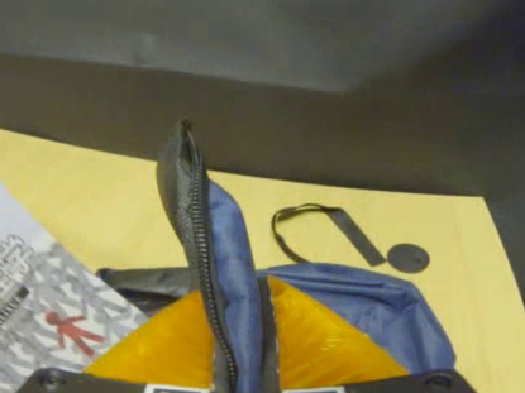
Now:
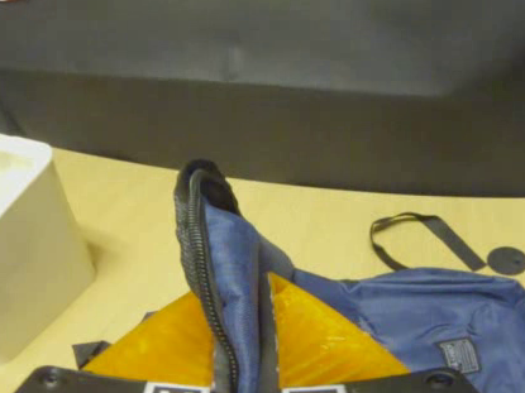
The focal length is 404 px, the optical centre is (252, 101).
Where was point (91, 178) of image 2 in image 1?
[10, 157]
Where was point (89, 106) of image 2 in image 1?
[9, 85]
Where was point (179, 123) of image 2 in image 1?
[92, 105]
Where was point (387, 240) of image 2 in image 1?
[289, 230]
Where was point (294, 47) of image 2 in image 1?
[203, 36]
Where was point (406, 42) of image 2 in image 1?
[314, 37]
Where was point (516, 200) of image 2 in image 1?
[424, 196]
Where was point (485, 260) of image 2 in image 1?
[385, 256]
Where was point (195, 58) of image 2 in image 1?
[108, 42]
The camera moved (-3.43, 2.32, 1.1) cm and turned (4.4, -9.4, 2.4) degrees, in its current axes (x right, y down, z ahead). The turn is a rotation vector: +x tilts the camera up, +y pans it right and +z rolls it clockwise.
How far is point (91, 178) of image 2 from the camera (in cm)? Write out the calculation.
In image 1: (10, 157)
Lens distortion: too large to triangulate
Depth by eye ≈ 63.7 cm
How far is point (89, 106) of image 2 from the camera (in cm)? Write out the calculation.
In image 1: (9, 85)
Lens distortion: too large to triangulate
Depth by eye ≈ 67.5 cm
